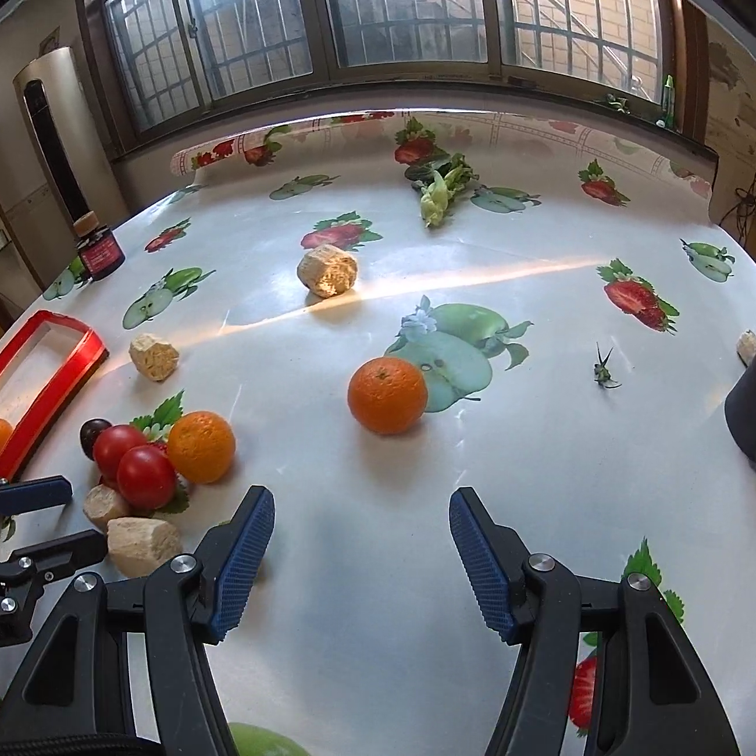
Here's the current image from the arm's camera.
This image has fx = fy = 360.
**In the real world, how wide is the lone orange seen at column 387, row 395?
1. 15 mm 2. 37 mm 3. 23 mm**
2

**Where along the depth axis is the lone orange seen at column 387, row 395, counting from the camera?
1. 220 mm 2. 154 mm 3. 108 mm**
2

